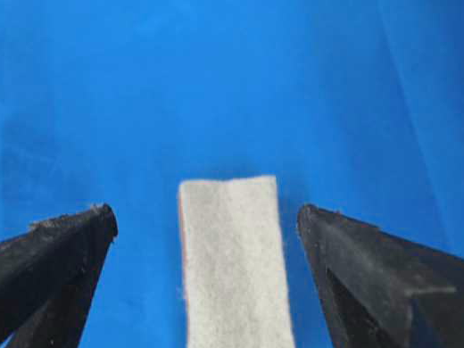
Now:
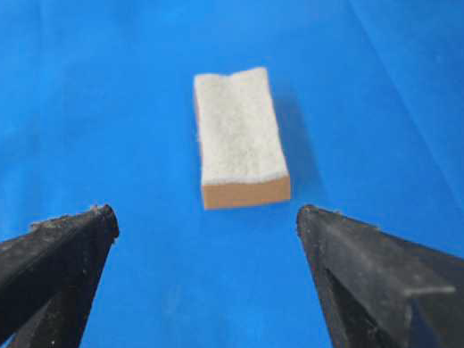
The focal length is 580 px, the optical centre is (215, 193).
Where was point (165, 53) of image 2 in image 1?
[142, 105]
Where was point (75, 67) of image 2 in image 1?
[22, 118]
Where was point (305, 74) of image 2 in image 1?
[324, 163]
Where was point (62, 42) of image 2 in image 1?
[3, 70]
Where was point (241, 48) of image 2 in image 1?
[242, 108]
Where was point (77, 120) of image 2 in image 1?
[26, 215]
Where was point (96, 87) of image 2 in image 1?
[52, 158]
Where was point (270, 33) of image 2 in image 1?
[281, 85]
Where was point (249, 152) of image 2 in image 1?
[252, 324]
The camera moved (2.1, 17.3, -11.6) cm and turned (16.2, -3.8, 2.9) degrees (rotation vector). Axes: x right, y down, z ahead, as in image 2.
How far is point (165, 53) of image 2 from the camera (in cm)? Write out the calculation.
Same point in image 1: (142, 105)
Lens distortion: small
Without the rotation = (142, 105) rotated by (-16.2, 3.8, -2.9) degrees = (181, 273)
Disparity in y = 273 - 53 = 220 px
Pixels from centre = 273 - 193 = 80 px
Depth = (focal length * move down - pixels from centre * move ahead) / disparity = (580 * 17.3 - 80 * (-11.6)) / 220 = (10034 - (-928)) / 220 = 10962 / 220 = 49.8 cm
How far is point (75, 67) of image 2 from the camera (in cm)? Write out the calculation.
Same point in image 1: (22, 118)
Lens distortion: small
Without the rotation = (22, 118) rotated by (-16.2, 3.8, -2.9) degrees = (64, 292)
Disparity in y = 292 - 67 = 225 px
Pixels from centre = 292 - 193 = 99 px
Depth = (focal length * move down - pixels from centre * move ahead) / disparity = (580 * 17.3 - 99 * (-11.6)) / 225 = (10034 - (-1148.4)) / 225 = 11182.4 / 225 = 49.7 cm
